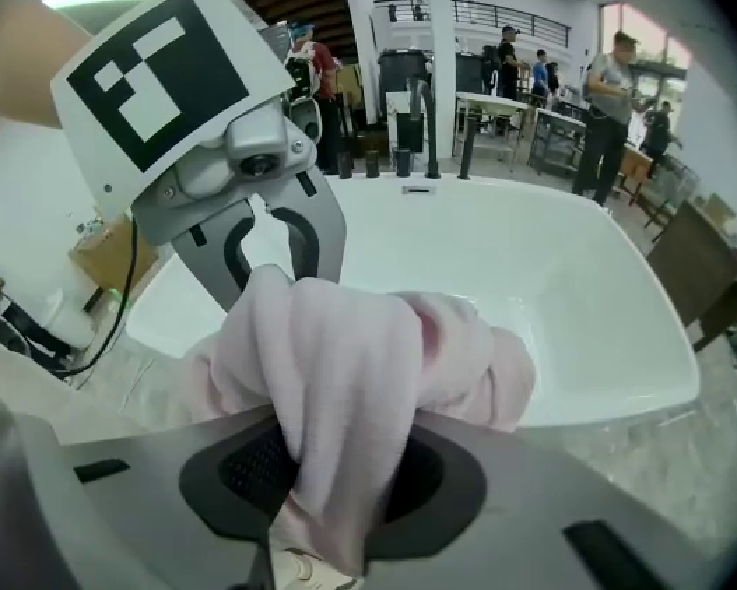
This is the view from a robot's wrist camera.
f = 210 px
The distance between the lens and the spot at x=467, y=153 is 24.1 inches.
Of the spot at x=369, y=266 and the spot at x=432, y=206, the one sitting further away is the spot at x=369, y=266.
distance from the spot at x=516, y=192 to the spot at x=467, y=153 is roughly 8.6 inches
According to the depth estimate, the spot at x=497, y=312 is 35.7 inches from the camera.
